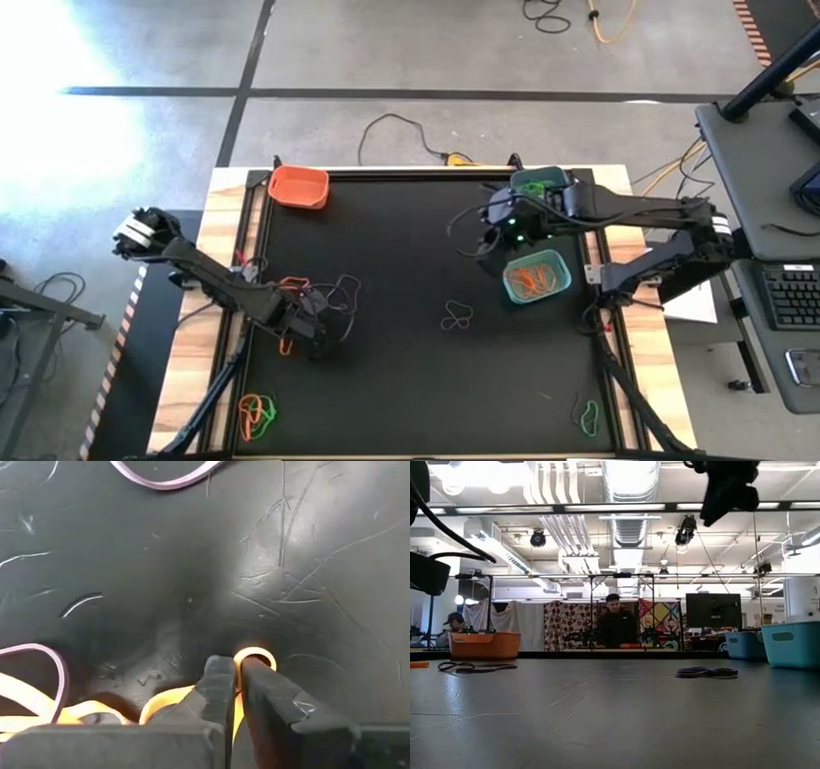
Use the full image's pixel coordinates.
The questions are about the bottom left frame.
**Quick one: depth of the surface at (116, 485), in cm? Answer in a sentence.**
The surface at (116, 485) lies at roughly 9.0 cm from the camera.

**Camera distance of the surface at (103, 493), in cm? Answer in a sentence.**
In camera coordinates, the surface at (103, 493) has a depth of 9.1 cm.

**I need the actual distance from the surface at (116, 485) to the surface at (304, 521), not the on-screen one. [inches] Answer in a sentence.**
The straight-line distance between the surface at (116, 485) and the surface at (304, 521) is 2.5 in.

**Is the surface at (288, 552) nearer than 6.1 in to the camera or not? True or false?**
True.

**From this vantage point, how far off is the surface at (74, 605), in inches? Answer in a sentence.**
The distance between the lens and the surface at (74, 605) is 3.9 in.

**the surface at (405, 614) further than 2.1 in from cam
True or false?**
True.

